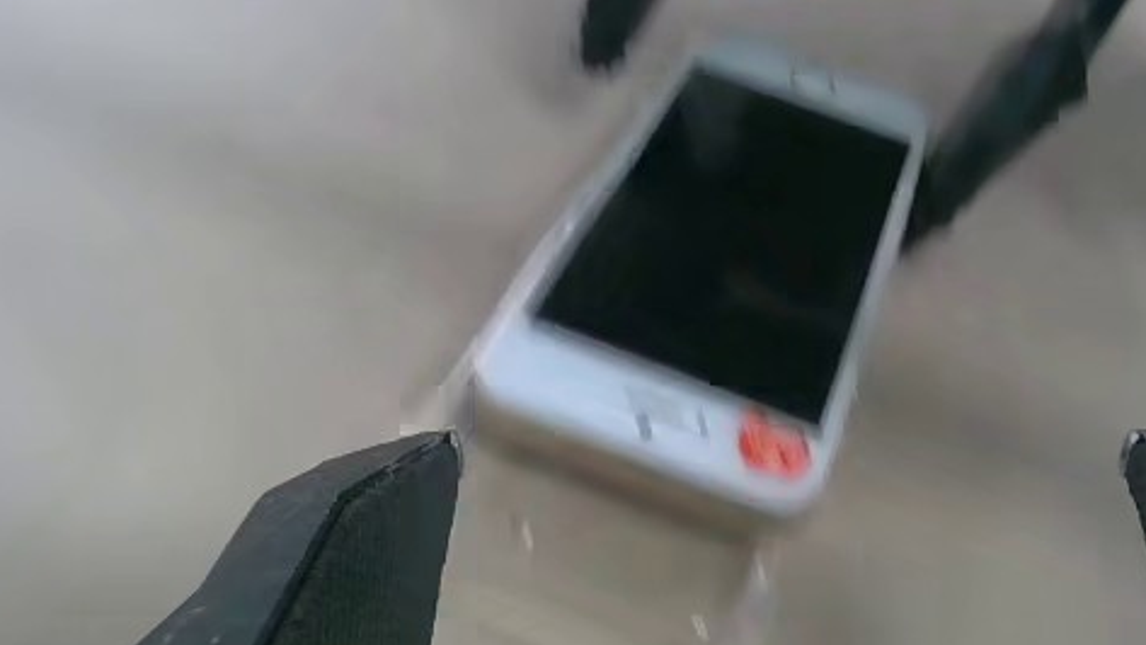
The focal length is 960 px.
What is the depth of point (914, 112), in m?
0.217
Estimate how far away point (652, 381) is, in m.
0.153
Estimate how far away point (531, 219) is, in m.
0.182
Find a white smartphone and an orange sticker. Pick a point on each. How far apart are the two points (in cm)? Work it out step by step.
White smartphone: at (674, 345), depth ≈ 15.9 cm
Orange sticker: at (776, 449), depth ≈ 15.0 cm
Gap across the image ≈ 2.4 cm
Depth gap = 15.9 − 15.0 = 0.9 cm
Total distance = √(gap across the image² + depth gap²) = √(2.4² + 0.9²) = 2.6 cm
